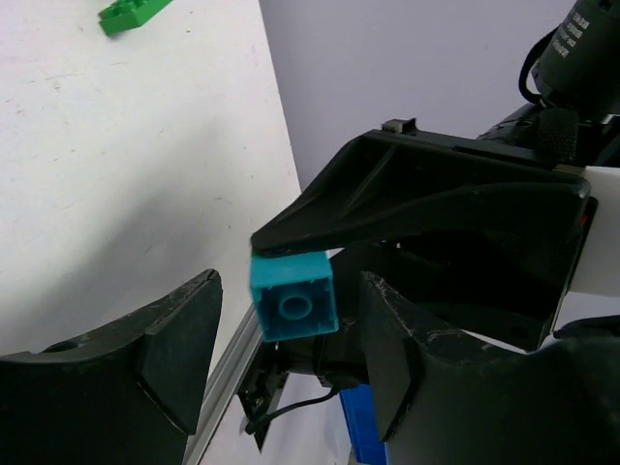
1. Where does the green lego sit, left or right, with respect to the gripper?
Left.
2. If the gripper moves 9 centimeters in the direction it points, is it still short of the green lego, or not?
Yes.
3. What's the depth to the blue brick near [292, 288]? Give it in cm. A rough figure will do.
15 centimeters.
